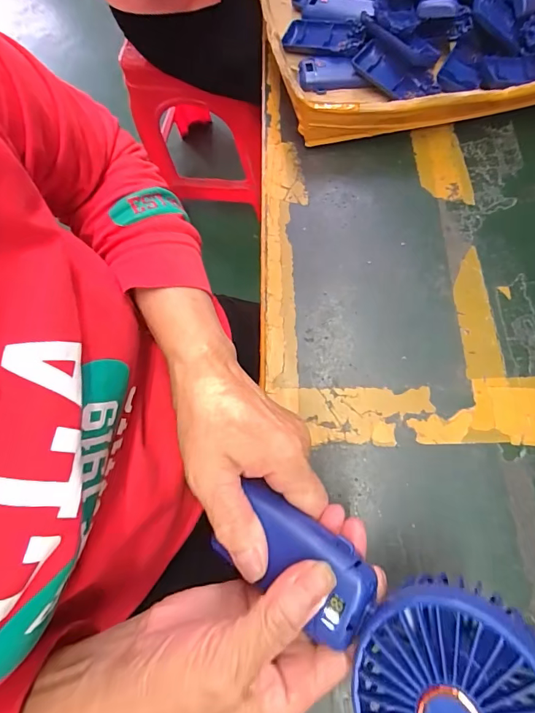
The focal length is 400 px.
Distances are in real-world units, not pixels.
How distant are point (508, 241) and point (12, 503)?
39.9 cm

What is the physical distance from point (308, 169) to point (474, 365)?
248mm

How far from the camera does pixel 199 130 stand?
124.5 centimetres

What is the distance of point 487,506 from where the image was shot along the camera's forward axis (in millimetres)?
295

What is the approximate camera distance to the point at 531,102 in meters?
0.345

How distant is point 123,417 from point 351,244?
0.775 ft

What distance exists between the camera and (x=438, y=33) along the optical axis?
1.201ft

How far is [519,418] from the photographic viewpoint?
0.304 meters

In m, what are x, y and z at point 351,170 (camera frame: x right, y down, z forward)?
(0.089, -0.192, 0.383)

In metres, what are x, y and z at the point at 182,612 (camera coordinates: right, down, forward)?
(-0.040, 0.130, 0.240)

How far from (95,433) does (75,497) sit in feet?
0.136

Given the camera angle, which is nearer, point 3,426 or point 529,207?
point 3,426

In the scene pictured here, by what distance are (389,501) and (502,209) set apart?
0.286m

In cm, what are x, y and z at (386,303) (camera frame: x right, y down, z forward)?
(11.0, -5.0, 34.5)

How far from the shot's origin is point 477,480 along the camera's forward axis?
0.300m

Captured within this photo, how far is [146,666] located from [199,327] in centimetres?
17.2

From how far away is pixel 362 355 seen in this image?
1.108ft

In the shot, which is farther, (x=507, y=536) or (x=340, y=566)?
(x=507, y=536)

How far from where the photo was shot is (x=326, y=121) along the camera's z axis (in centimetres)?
35.5

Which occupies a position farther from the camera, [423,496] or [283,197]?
[283,197]

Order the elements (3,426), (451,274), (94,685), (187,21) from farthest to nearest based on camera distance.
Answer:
(187,21)
(451,274)
(94,685)
(3,426)

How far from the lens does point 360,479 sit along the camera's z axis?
31.3 centimetres

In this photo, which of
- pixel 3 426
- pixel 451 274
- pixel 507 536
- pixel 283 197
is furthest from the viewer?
pixel 283 197
